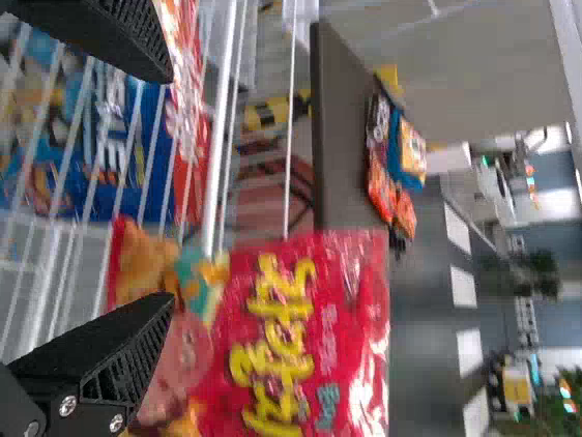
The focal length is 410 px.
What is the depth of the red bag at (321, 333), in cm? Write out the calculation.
Physical size ≈ 12.8 cm
Edge pixels: (211, 333), (388, 333)
Size in pixels = 388 - 211 = 177 px
Distance from the camera = focal length × physical size / size in pixels = 410 × 12.8 / 177 = 29.6 cm
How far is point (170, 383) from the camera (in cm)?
26.3
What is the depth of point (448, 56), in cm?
159.2
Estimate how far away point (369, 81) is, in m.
1.49
